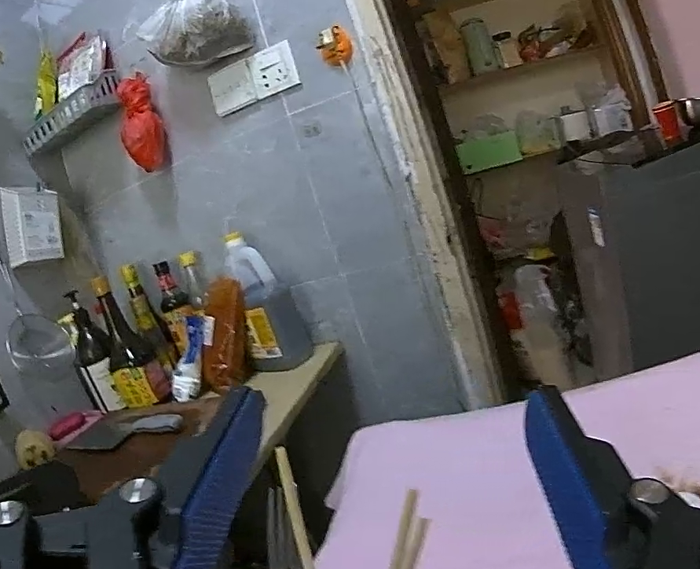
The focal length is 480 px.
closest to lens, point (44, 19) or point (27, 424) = point (27, 424)
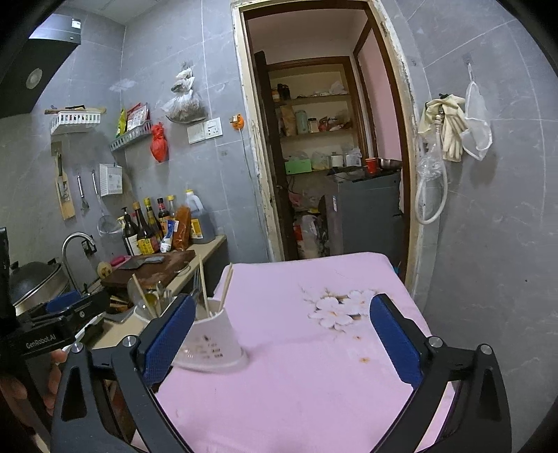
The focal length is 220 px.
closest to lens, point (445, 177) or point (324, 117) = point (445, 177)
